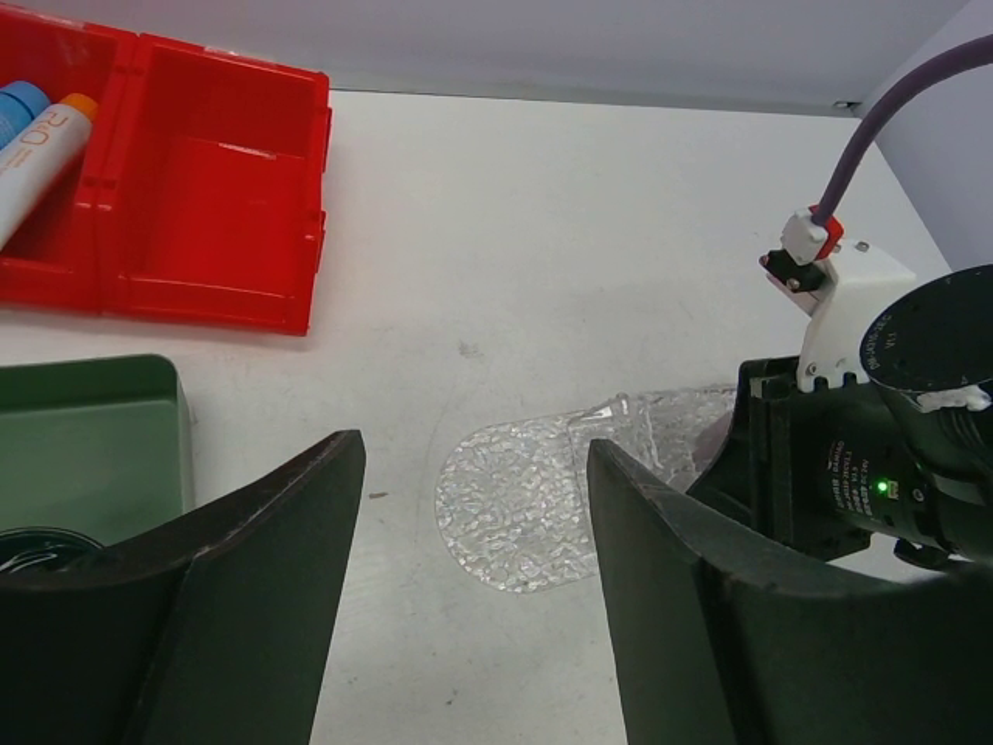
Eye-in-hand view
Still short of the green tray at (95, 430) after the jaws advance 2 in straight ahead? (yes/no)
yes
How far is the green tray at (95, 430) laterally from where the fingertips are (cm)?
23.3 cm left
